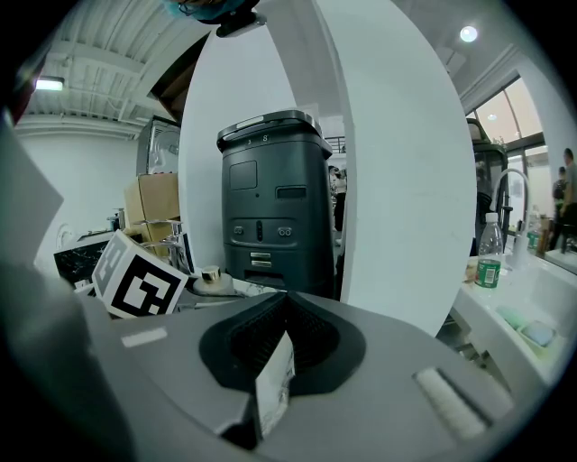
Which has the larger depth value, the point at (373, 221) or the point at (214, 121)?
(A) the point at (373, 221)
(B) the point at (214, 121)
B
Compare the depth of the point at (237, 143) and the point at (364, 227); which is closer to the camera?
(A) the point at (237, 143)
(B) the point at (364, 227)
B
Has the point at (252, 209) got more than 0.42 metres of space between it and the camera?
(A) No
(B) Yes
B
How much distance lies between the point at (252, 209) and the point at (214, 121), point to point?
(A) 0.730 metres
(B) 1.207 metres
A
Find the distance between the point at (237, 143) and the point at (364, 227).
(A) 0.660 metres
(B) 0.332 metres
A
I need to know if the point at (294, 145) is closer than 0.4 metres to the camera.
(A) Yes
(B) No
B
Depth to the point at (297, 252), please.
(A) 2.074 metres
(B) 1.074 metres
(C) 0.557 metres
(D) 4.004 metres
C
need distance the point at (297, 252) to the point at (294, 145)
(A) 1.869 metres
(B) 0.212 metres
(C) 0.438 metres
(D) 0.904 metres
C
